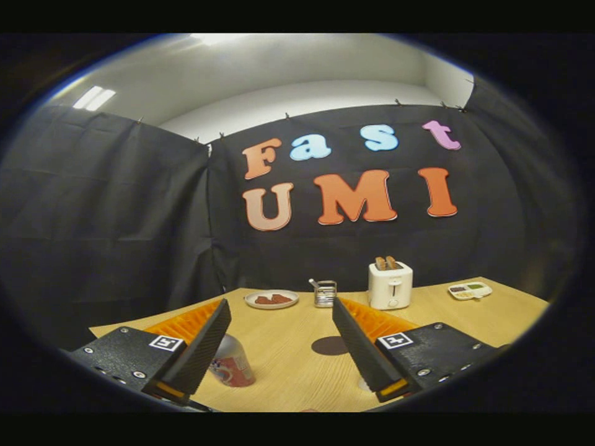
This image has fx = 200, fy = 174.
> Along the viewing direction, how far away is the spot at pixel <318, 92>?
123.4 cm
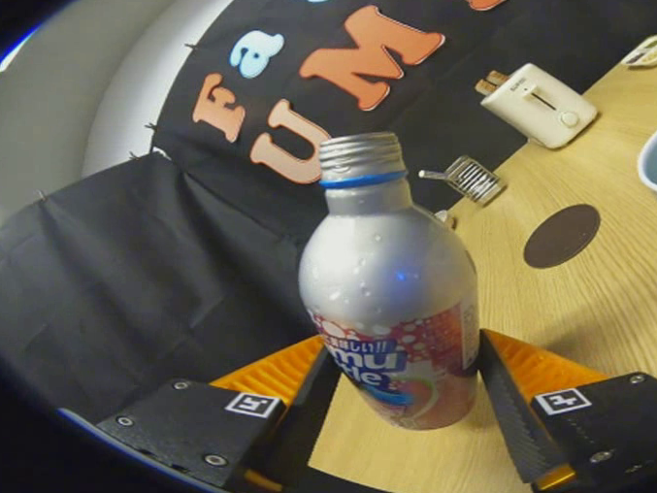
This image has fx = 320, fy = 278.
> Along the viewing direction, how far away is the cream toaster at <541, 104>?
33.1 cm
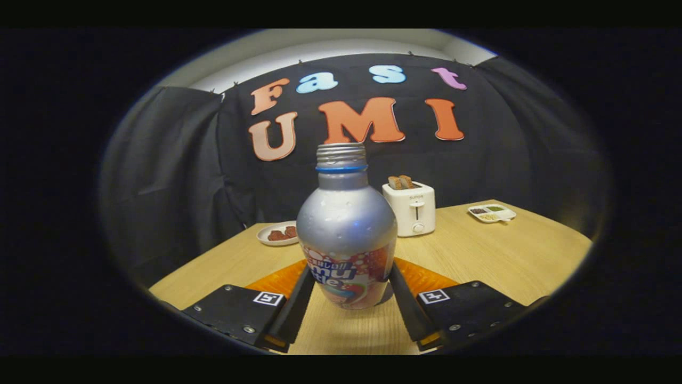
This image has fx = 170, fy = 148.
> Along the viewing direction, how far away is the spot at pixel <278, 217>?
89.9 cm
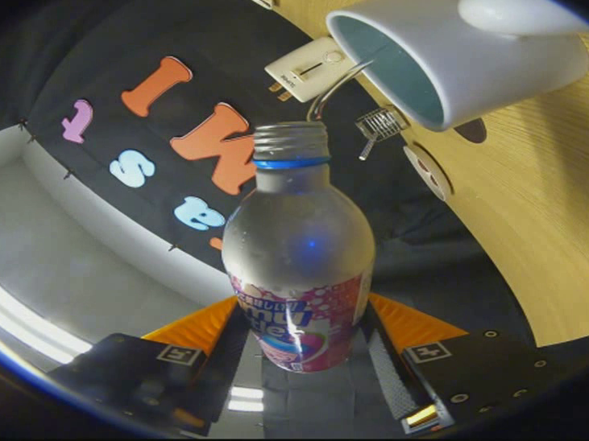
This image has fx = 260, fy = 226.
> Along the viewing direction, how far away is the spot at pixel <368, 199>?
104.7 cm
